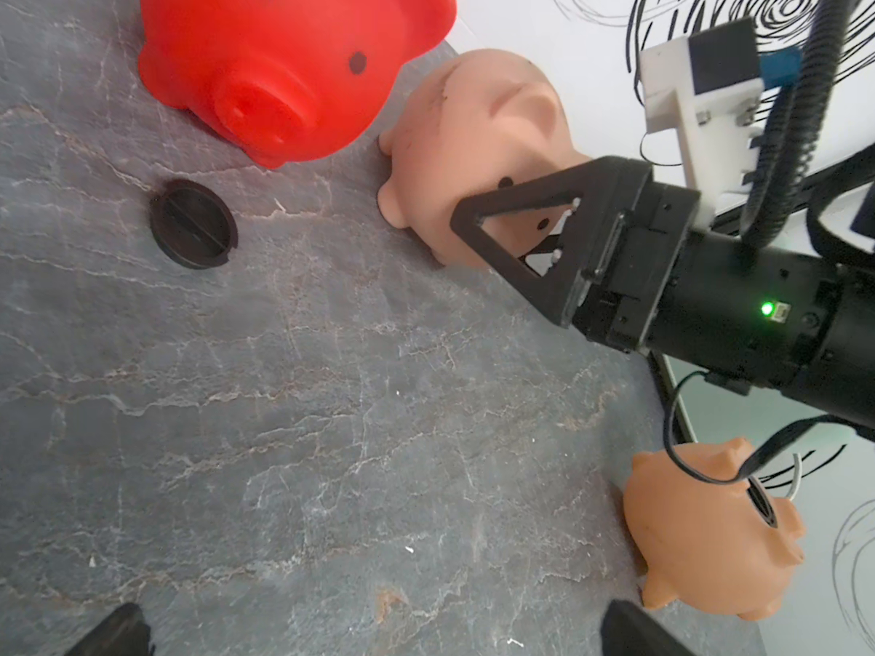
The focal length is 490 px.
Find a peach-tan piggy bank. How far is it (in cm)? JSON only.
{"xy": [477, 132], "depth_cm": 24.6}
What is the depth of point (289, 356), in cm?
21.6
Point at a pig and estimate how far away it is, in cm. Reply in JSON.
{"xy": [288, 10], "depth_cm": 15.6}
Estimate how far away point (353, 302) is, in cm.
25.6
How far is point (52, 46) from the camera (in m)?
0.182
